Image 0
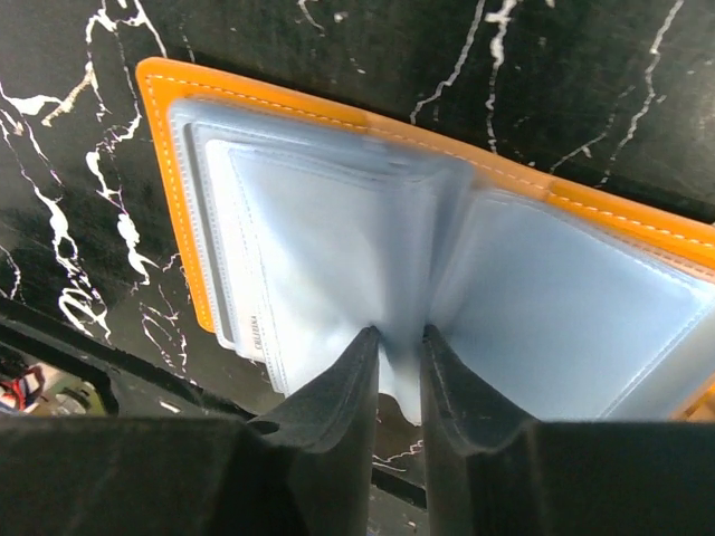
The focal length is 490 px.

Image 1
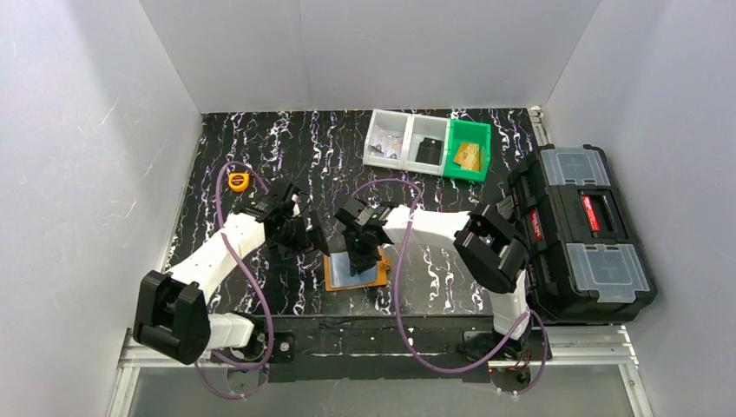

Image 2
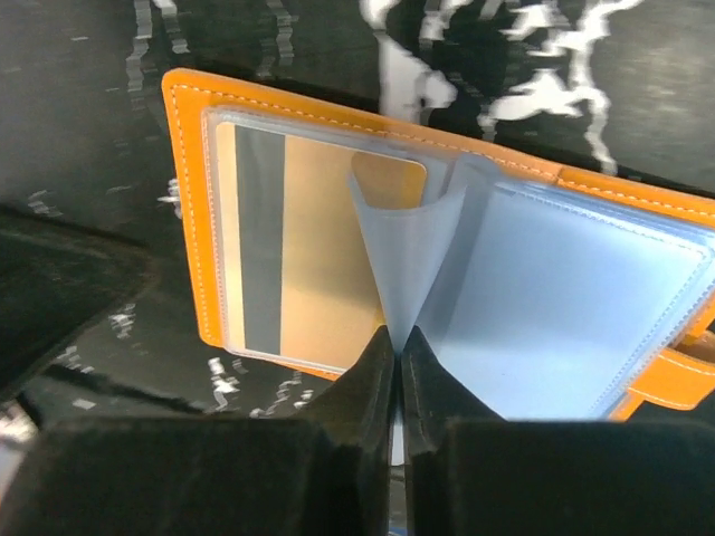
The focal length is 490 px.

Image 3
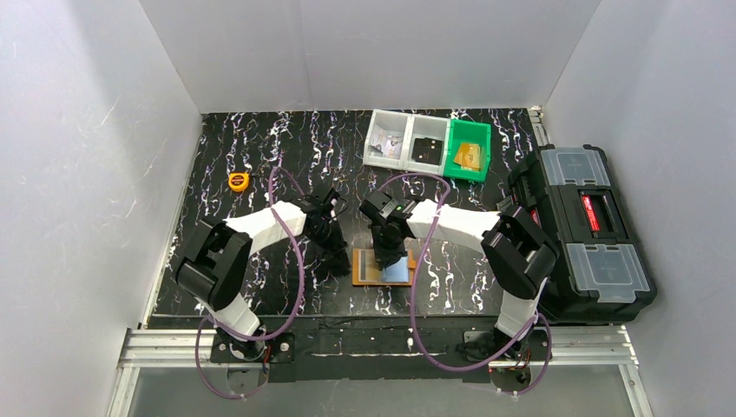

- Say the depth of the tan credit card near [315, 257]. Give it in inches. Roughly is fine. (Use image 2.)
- 6 in
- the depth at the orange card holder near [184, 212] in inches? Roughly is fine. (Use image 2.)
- 6 in
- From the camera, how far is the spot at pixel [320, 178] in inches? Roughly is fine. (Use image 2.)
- 5 in
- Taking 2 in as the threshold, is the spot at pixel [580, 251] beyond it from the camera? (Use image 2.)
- yes
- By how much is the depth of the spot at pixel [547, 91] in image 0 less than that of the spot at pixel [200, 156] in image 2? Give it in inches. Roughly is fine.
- 2 in
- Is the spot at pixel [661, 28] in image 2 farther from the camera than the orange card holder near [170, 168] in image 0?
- no
